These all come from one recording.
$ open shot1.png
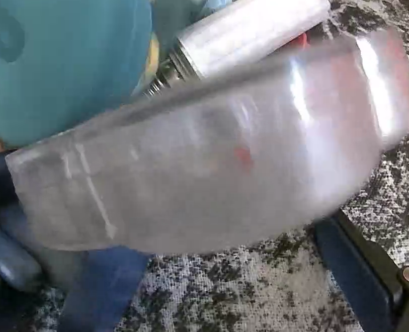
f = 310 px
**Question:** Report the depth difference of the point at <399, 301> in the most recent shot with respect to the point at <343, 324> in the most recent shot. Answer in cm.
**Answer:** -4.5

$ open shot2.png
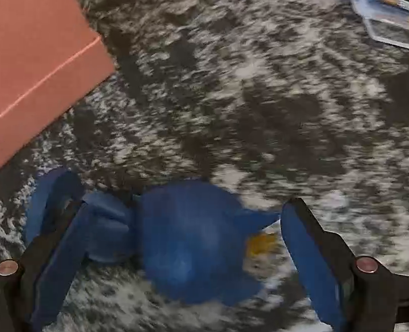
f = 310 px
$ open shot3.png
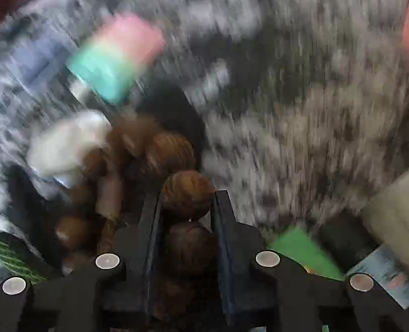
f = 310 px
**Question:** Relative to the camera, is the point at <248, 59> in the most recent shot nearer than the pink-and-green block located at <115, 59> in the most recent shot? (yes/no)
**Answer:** yes

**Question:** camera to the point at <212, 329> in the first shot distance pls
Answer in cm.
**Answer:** 11.1

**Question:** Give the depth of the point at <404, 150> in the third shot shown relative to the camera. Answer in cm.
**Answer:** 14.5

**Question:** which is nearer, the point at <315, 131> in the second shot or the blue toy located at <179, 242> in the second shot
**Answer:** blue toy located at <179, 242> in the second shot

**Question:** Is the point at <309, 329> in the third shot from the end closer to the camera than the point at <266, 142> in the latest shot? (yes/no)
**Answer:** yes

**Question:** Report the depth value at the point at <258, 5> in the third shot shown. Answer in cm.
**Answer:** 23.1

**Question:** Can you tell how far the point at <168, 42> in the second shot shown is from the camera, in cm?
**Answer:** 23.4

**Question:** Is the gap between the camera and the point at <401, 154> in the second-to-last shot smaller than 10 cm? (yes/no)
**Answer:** no

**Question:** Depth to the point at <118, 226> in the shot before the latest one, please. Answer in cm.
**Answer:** 14.9

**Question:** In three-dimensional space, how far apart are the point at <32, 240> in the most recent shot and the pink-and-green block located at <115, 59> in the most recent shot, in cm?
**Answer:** 15.8

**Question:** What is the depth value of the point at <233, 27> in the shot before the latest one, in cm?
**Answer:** 23.6

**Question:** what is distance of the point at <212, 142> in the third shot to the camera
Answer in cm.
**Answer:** 18.6

